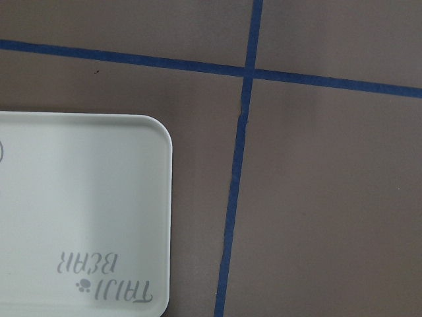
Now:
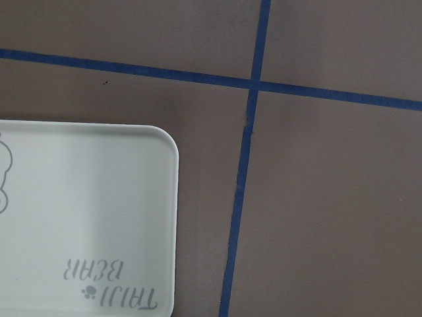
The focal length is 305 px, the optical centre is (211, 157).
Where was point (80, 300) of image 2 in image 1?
[74, 293]
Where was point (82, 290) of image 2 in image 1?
[76, 284]
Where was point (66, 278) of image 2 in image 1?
[59, 271]
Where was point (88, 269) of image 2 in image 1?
[81, 262]
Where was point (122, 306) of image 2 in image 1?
[117, 299]
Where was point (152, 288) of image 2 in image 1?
[147, 281]
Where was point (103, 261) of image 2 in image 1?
[97, 254]
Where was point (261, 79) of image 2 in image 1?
[256, 67]
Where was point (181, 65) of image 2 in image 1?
[174, 53]
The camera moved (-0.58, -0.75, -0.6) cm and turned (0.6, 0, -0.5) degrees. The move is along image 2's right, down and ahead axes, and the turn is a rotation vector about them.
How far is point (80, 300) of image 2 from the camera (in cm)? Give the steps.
Same point in image 1: (74, 293)
Lens distortion: small
Without the rotation = (74, 293) rotated by (-0.6, 0, 0.5) degrees = (72, 296)
Parallax in x = 72 − 80 = -8 px, too small to triangulate
Depth by eye ≈ 34.0 cm
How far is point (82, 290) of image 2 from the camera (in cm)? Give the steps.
Same point in image 1: (76, 284)
Lens distortion: small
Without the rotation = (76, 284) rotated by (-0.6, 0, 0.5) degrees = (74, 287)
Parallax in x = 74 − 82 = -8 px, too small to triangulate
Depth by eye ≈ 34.0 cm
